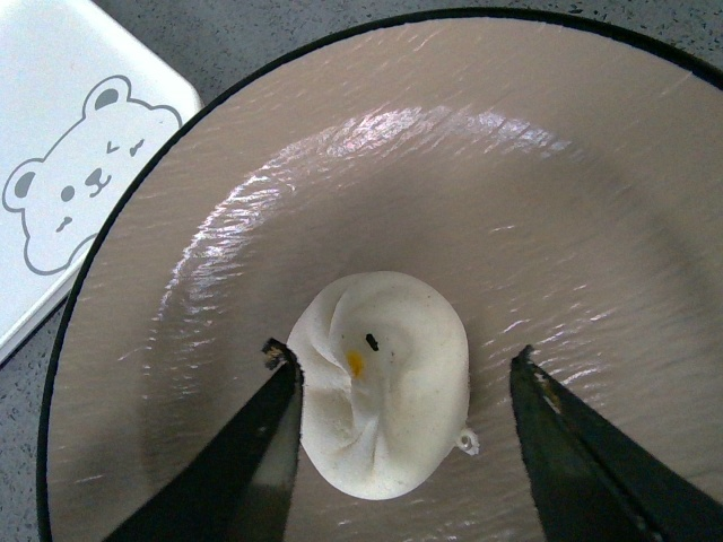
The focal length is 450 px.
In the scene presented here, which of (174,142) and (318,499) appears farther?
(174,142)

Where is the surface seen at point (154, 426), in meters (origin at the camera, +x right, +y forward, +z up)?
(-0.068, 0.147, -0.049)

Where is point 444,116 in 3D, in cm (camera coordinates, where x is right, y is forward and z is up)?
(2.8, 14.9, 5.3)

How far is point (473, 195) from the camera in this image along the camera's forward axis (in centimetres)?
14.6

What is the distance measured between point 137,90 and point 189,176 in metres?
0.146

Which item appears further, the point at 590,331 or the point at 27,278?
the point at 27,278

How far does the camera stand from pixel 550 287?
130 millimetres

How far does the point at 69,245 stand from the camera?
0.787 feet

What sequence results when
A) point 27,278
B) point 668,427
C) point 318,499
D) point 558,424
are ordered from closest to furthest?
point 558,424
point 668,427
point 318,499
point 27,278

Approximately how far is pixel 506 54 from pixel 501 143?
1.03 inches

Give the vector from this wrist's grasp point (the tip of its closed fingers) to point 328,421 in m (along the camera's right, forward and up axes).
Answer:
(-0.017, 0.014, -0.016)

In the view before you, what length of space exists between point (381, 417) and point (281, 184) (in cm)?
9.4

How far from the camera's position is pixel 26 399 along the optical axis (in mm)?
218

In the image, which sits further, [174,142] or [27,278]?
[27,278]

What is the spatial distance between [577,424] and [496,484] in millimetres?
52

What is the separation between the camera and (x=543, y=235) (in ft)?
0.441

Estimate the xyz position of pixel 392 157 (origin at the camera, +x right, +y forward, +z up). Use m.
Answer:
(0.011, 0.157, 0.042)

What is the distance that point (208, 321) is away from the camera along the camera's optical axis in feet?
0.526

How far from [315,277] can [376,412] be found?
6.3 cm

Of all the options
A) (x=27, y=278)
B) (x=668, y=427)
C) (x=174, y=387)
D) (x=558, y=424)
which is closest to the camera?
(x=558, y=424)

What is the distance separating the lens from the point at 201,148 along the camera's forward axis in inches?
6.43

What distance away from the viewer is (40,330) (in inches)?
9.01

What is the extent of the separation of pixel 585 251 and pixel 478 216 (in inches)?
1.32

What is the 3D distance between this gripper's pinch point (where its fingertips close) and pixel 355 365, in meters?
0.014

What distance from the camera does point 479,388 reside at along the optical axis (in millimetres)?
128

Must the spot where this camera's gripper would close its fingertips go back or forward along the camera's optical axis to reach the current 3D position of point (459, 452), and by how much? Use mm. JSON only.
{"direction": "forward", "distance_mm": 22}

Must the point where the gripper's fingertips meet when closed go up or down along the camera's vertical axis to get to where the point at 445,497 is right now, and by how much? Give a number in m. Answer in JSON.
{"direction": "down", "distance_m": 0.038}
